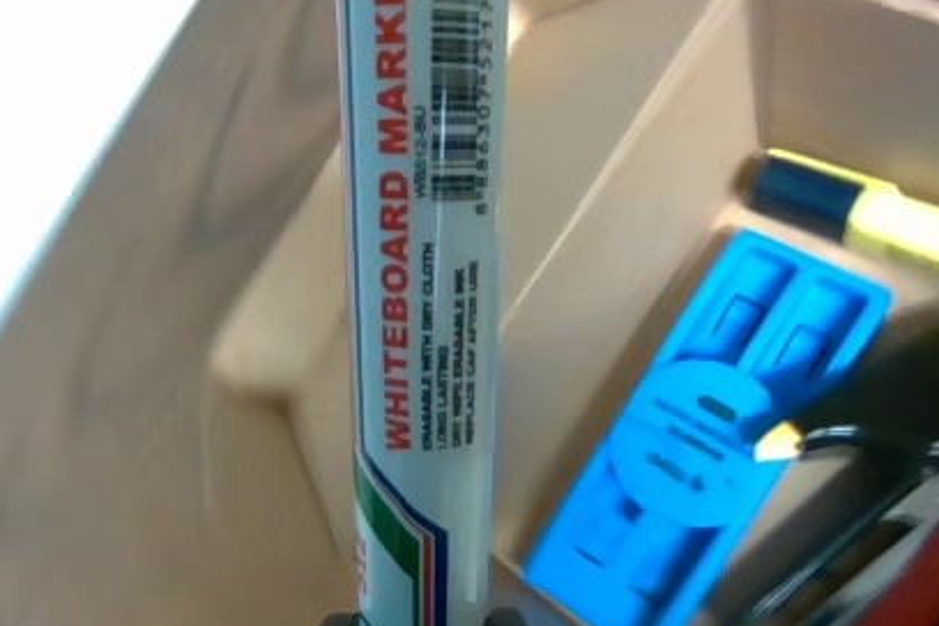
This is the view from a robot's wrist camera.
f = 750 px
To make 'the smooth white cylindrical whiteboard marker seen at <426, 21> is ___ the camera than the blue block seen at <783, 316>' true, which would you put in the blank, closer to or farther from?
closer to
Would a block dropped immediately to the image-left of the yellow marker seen at <850, 205> crowd the space between the yellow marker seen at <850, 205> and the smooth white cylindrical whiteboard marker seen at <426, 21>?
yes
From the camera's spot, on which side of the smooth white cylindrical whiteboard marker seen at <426, 21> should I tell someone to look for the yellow marker seen at <850, 205>, right or left?
right
Suppose scene points in front of the lens get negative z values. Which object's z is the maximum of the two, the smooth white cylindrical whiteboard marker seen at <426, 21> or the blue block seen at <783, 316>?
the smooth white cylindrical whiteboard marker
